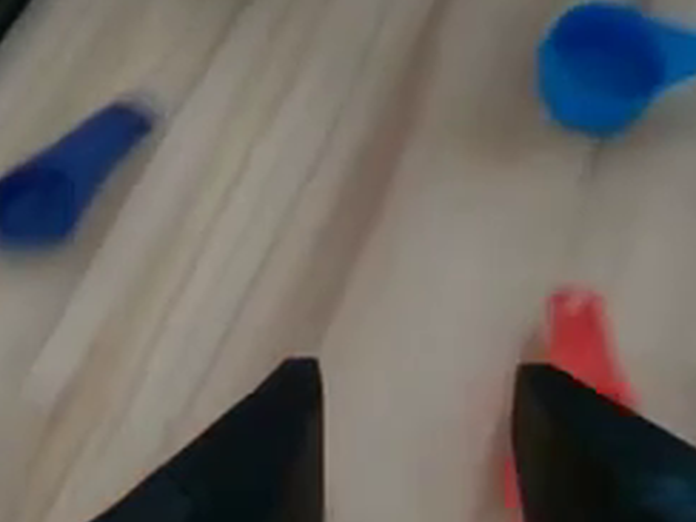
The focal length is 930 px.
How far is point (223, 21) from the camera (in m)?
0.628
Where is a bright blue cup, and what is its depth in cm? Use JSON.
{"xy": [614, 58], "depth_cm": 59.6}
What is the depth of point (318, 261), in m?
0.554
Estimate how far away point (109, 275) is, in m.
0.538
